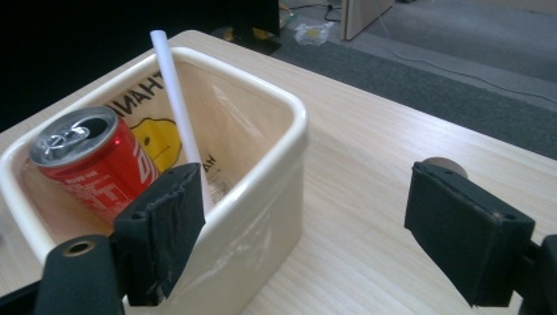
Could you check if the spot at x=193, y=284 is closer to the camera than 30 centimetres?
Yes.
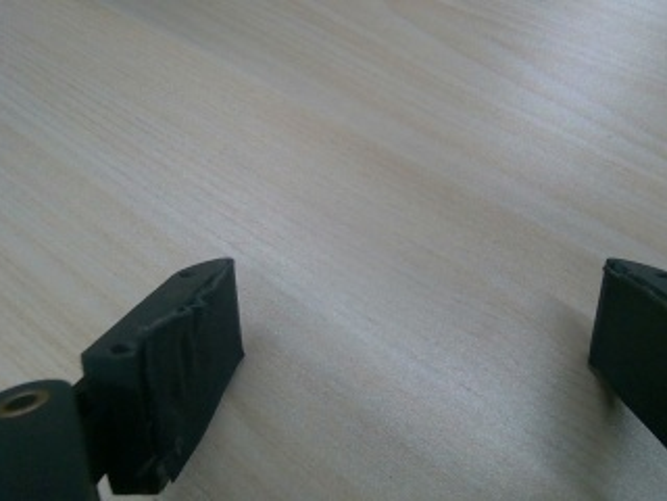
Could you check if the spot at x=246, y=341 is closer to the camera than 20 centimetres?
Yes.
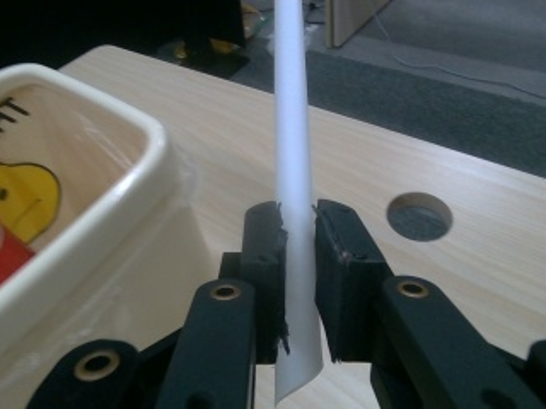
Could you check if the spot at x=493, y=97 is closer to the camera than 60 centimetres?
No.
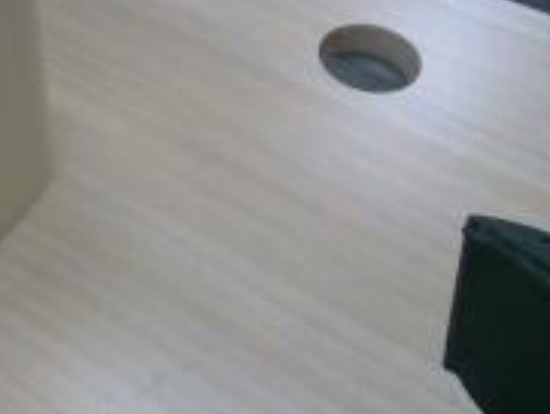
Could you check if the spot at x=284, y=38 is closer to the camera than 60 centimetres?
Yes.
